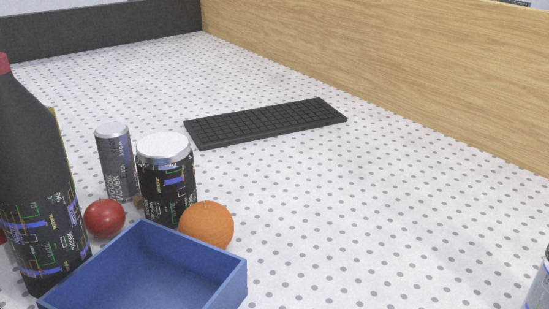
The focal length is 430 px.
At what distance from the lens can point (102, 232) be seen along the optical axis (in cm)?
63.8

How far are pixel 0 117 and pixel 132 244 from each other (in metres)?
0.242

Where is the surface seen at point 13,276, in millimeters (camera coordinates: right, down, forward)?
(-360, 169, 595)

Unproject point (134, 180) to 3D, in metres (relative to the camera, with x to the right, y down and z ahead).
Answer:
(-0.238, 0.044, 0.732)

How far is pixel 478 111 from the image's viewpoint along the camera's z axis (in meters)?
0.895

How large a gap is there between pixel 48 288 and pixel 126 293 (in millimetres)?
96

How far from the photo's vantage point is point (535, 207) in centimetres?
74.9

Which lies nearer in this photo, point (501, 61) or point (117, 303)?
point (117, 303)

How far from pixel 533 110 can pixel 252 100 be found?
2.065 ft

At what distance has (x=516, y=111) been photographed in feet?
2.737

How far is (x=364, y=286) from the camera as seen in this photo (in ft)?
1.939

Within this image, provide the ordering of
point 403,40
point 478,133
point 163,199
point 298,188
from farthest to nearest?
point 403,40
point 478,133
point 298,188
point 163,199

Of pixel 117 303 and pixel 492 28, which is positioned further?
pixel 492 28

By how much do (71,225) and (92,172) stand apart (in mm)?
303

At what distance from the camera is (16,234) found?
19.89 inches

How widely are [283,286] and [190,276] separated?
0.129 meters

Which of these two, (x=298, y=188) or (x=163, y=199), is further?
(x=298, y=188)

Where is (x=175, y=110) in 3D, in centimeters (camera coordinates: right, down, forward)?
(-24.4, -11.0, 106.4)

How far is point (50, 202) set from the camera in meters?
0.500

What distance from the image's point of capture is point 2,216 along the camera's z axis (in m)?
0.496

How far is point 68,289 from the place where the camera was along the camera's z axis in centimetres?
51.3

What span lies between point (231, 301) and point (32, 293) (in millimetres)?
264

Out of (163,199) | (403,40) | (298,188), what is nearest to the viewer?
(163,199)
